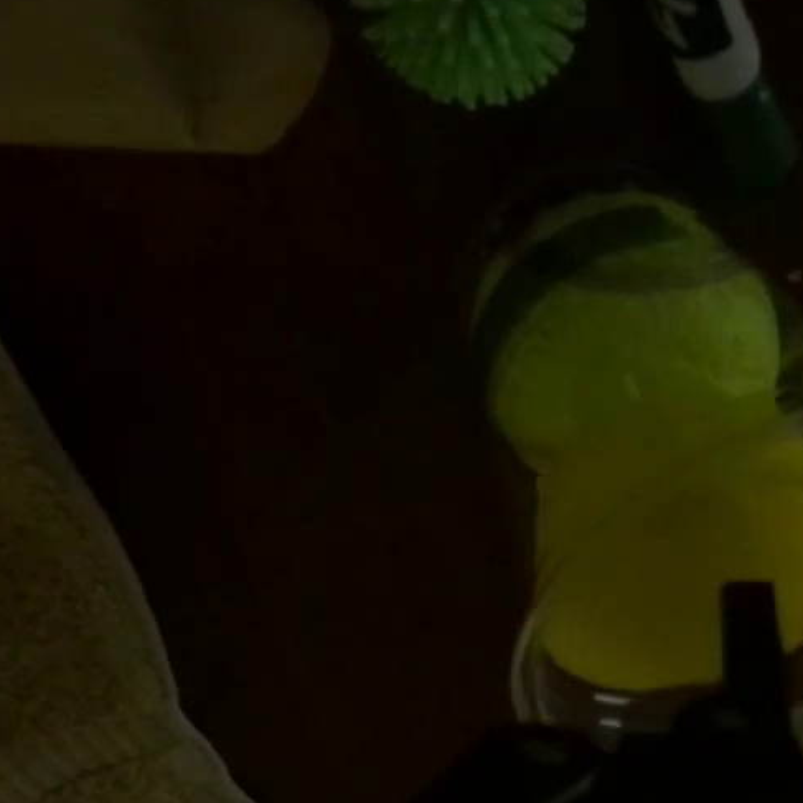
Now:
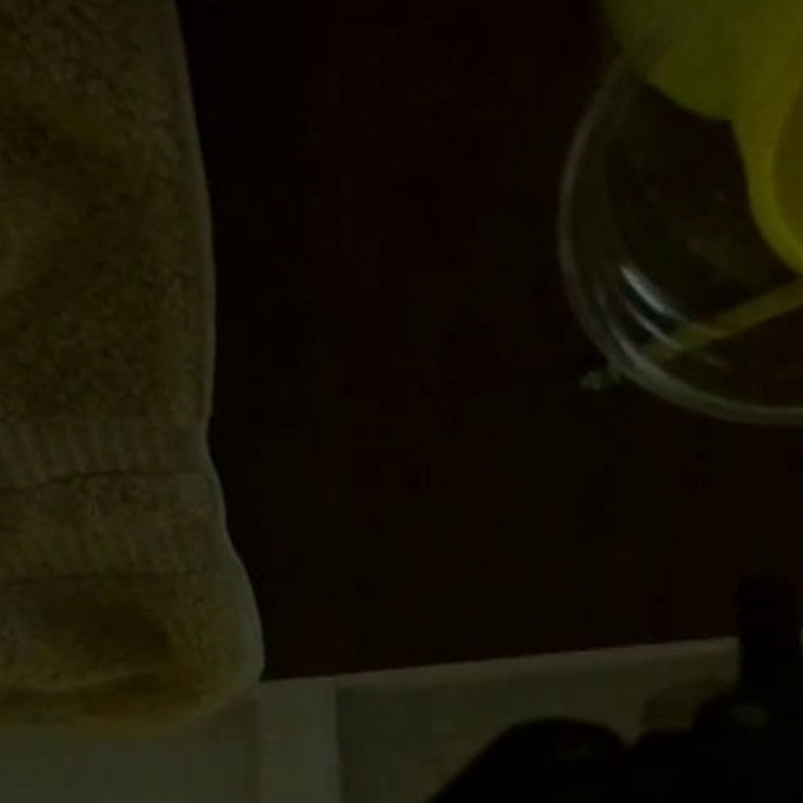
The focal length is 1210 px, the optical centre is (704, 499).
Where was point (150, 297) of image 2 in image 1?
[78, 608]
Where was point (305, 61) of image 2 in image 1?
[154, 352]
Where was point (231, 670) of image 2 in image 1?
out of view
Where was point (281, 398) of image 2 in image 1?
[244, 651]
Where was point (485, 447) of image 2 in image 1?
[463, 632]
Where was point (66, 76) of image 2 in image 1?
out of view
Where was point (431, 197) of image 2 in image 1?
[324, 431]
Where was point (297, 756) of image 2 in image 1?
out of view
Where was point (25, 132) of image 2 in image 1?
out of view
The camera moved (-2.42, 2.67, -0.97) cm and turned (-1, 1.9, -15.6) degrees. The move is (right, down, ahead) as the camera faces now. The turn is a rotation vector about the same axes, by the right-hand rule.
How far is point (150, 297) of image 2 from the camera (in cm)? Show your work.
In image 1: (78, 608)
Lens distortion: small
Without the rotation = (78, 608) rotated by (1, -1.9, 15.6) degrees = (23, 408)
Disparity in x = 23 - 150 = -127 px
Pixels from centre = 23 - 704 = -681 px
Depth = (focal length * move right - pixels from centre * move ahead) / disparity = (1210 * (-2.42) - (-681) * (-0.97)) / (-127) = (-2928.2 - 660.57) / (-127) = -3588.77 / (-127) = 28.3 cm
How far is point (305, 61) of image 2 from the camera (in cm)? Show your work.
In image 1: (154, 352)
Lens distortion: small
Without the rotation = (154, 352) rotated by (1, -1.9, 15.6) degrees = (168, 178)
Disparity in x = 168 - 305 = -137 px
Pixels from centre = 168 - 704 = -536 px
Depth = (focal length * move right - pixels from centre * move ahead) / disparity = (1210 * (-2.42) - (-536) * (-0.97)) / (-137) = (-2928.2 - 519.92) / (-137) = -3448.12 / (-137) = 25.2 cm
